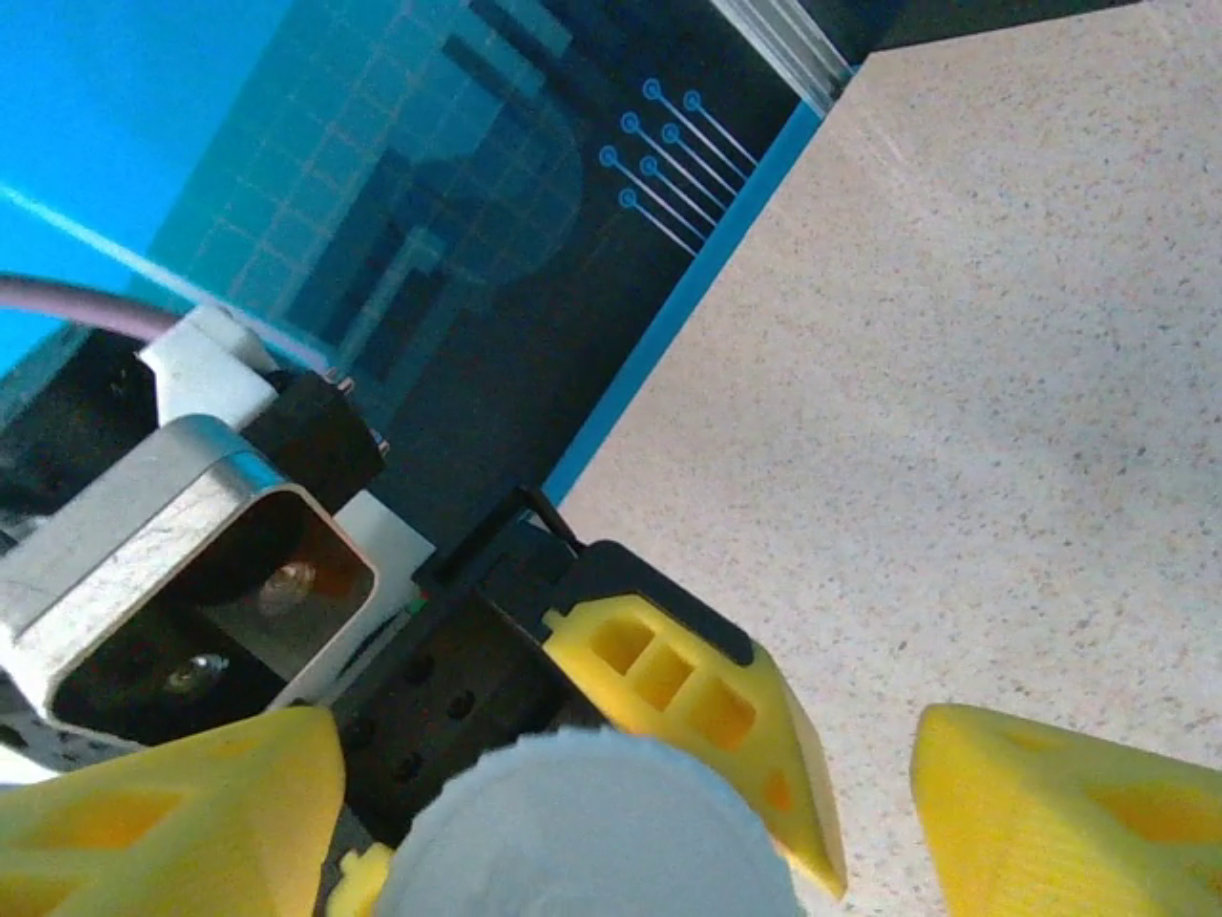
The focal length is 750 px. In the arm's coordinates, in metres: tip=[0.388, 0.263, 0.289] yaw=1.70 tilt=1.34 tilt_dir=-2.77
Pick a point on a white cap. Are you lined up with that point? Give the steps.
White cap: pixel (608, 822)
Going straight down, the gripper lands at: (839, 832)
Gap right in the picture ≈ 0.012 m (measured parallel to the ground, though from here the point appears left of the landing spot)
Gap up in the picture ≈ -0.016 m
Picture right, in the arm's axes = (cos(yaw), sin(yaw)) = (cos(1.70), sin(1.70)) = (-0.129, 0.992)
Picture up, in the arm's axes = (-sin(yaw), cos(yaw)) = (-0.992, -0.129)
Move = gap right × picture right + gap up × picture up = 0.012 × (-0.129, 0.992) + (-0.016) × (-0.992, -0.129) = (0.014, 0.014) m
New position = tip + move = (0.388, 0.263) + (0.014, 0.014) = (0.402, 0.277) m
Length of the move = √(0.014² + 0.014²) = 0.01980 m
Lined up (within 0.02 m)? 0.01980 < 0.02, so yes
